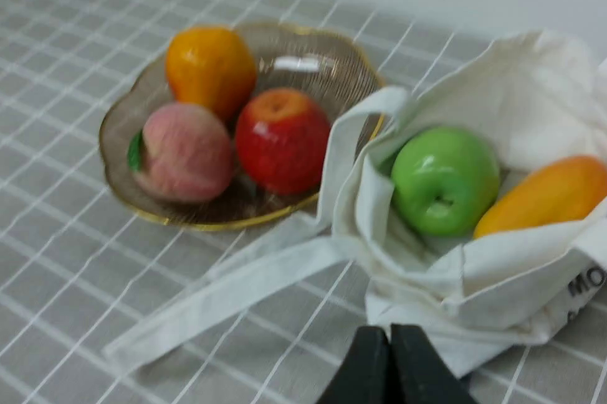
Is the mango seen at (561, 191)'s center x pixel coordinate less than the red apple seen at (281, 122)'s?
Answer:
no
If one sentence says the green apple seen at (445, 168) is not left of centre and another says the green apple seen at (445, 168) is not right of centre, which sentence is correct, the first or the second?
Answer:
the first
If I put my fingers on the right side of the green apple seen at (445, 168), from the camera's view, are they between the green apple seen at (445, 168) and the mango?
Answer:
yes
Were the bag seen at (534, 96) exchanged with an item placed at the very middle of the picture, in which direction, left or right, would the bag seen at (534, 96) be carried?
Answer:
left
